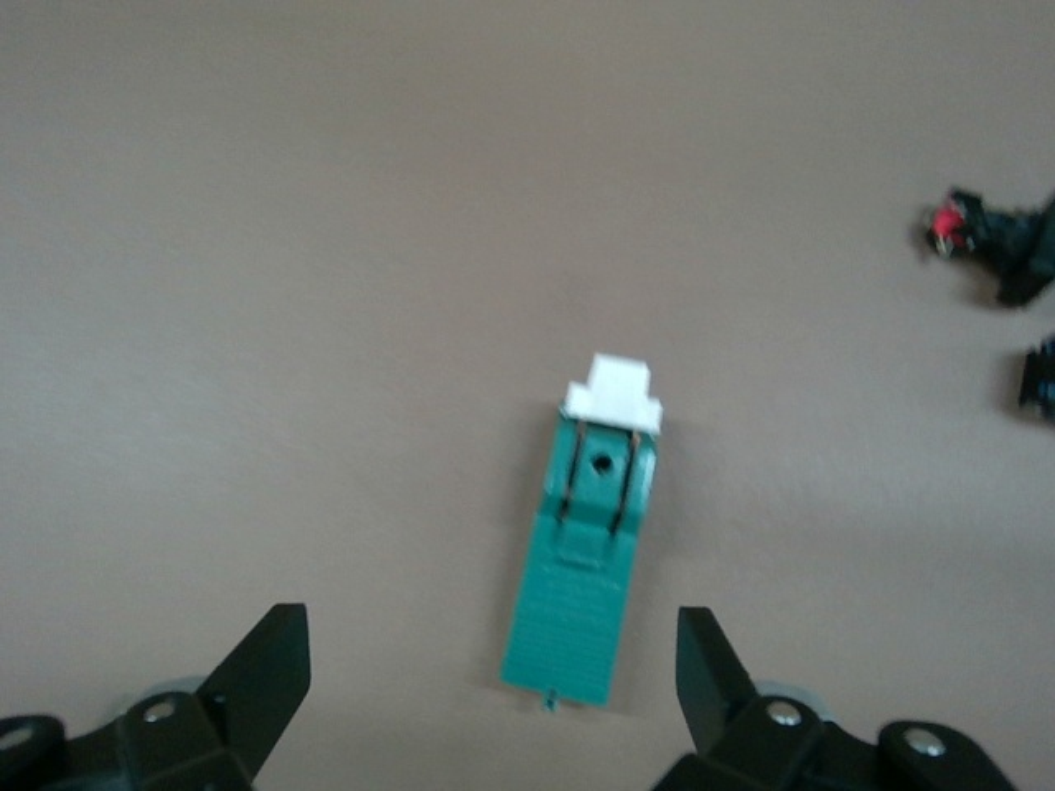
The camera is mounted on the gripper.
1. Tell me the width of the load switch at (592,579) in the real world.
4.3 cm
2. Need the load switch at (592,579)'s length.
14.1 cm
